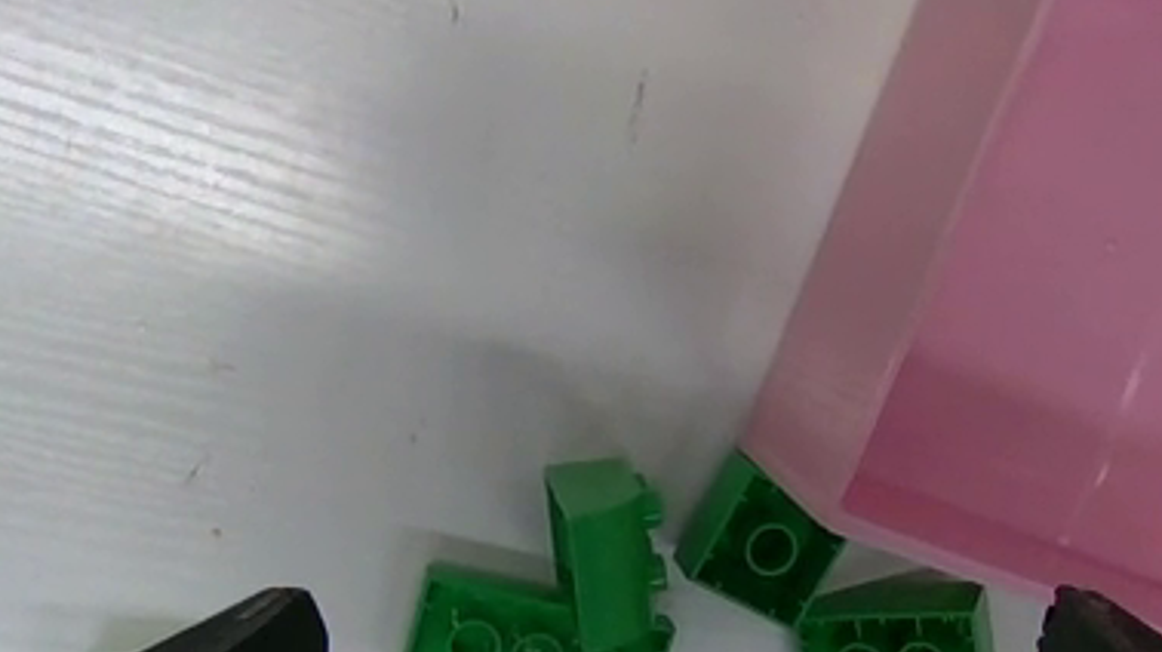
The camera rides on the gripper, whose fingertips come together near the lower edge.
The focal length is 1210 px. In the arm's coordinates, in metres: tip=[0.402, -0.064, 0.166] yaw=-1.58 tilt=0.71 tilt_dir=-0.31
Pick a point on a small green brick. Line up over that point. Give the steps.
Small green brick: at (902, 647)
Spot straight below the gripper: (512, 435)
Error right in the image: about 0.096 m
Error up in the image: about -0.055 m
Image right, in the arm's axes = (cos(yaw), sin(yaw)) = (cos(-1.58), sin(-1.58)) = (-0.009, -1.000)
Image up, in the arm's axes = (-sin(yaw), cos(yaw)) = (1.000, -0.009)
Move = error right * image right + error up * image up = 0.096 * (-0.009, -1.000) + (-0.055) * (1.000, -0.009) = (-0.056, -0.096) m
Target = tip + move = (0.402, -0.064) + (-0.056, -0.096) = (0.346, -0.160) m
Length of the move = sqrt((-0.056)^2 + (-0.096)^2) = 0.111 m
Lined up before the move (within 0.02 m)? 0.111 >= 0.02, so no
